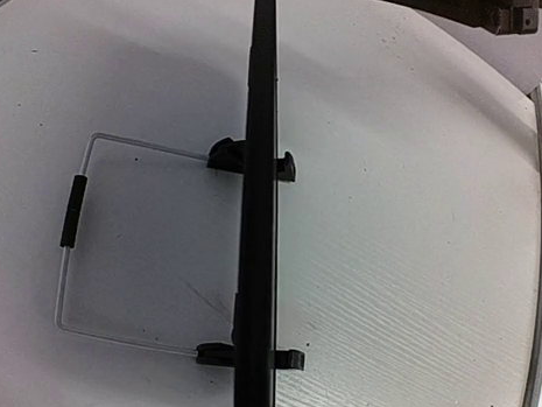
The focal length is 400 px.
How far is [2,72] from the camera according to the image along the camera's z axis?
0.310 meters

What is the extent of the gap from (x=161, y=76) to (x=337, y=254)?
23.2 centimetres

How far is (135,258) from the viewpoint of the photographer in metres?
0.274

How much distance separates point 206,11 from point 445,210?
13.75 inches

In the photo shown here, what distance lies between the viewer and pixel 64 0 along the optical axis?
0.378 meters

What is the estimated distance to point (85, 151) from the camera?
0.985 ft

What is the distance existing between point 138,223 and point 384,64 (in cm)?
36.4

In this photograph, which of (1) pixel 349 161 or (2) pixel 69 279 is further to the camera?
(1) pixel 349 161

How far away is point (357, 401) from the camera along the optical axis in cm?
27.0

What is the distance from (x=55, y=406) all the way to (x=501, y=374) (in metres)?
0.385

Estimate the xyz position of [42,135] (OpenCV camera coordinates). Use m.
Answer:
(-0.192, -0.059, 0.294)

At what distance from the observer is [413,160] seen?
1.334ft

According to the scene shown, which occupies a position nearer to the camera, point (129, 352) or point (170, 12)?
point (129, 352)

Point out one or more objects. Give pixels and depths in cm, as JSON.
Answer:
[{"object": "board", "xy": [259, 186], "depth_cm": 7.2}]

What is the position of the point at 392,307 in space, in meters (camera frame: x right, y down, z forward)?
(0.103, 0.087, 0.316)

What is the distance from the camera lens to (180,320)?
0.263 m

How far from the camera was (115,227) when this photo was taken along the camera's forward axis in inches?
11.01

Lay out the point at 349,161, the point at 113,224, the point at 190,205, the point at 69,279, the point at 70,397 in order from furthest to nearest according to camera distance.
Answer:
the point at 349,161 > the point at 190,205 > the point at 113,224 > the point at 69,279 > the point at 70,397
